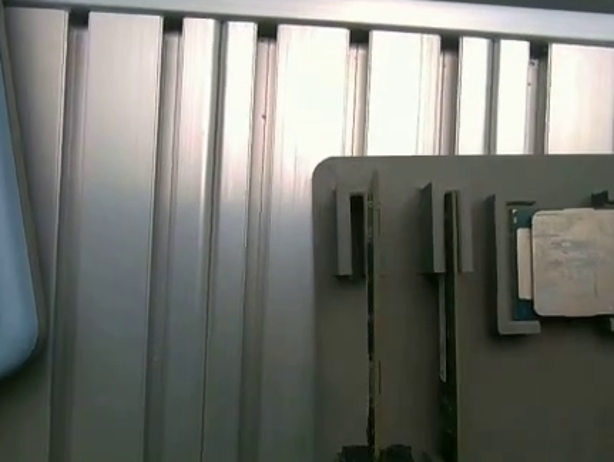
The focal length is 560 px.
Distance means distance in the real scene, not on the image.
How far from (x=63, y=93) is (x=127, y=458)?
0.512ft

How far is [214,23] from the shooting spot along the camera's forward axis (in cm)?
25.1

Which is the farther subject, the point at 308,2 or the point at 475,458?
the point at 308,2

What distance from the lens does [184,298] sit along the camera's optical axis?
0.785ft

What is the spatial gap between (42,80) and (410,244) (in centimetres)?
17.0

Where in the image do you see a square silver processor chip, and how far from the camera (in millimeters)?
(579, 263), 216 millimeters

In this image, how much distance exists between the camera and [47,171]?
0.244 m

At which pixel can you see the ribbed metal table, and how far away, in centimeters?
[174, 285], 24.0 centimeters

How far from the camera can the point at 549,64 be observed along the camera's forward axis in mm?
247

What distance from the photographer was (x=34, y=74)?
248mm

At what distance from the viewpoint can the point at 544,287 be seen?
21.6 centimetres

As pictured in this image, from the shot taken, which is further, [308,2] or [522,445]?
[308,2]

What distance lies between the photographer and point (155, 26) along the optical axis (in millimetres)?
250

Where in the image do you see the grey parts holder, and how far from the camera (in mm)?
(557,414), 224 mm

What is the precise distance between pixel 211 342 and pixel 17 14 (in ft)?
0.526

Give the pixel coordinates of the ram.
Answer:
(372, 328)

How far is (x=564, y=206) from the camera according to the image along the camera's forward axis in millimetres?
232

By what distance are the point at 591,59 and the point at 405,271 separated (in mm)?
128

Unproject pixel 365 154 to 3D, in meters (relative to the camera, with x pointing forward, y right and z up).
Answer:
(0.244, 0.025, 0.032)

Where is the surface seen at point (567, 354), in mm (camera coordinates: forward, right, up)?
(226, 110, -52)
